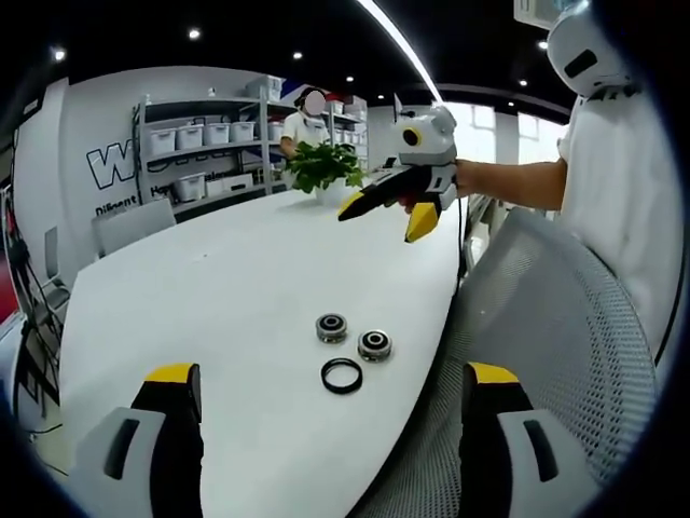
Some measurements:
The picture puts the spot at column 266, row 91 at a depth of 215.5 centimetres.
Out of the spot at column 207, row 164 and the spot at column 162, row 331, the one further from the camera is the spot at column 207, row 164.
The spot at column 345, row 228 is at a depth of 70.9 centimetres.
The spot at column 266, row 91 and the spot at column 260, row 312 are 298.0 centimetres apart.
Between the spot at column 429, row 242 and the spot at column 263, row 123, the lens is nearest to the spot at column 429, row 242.
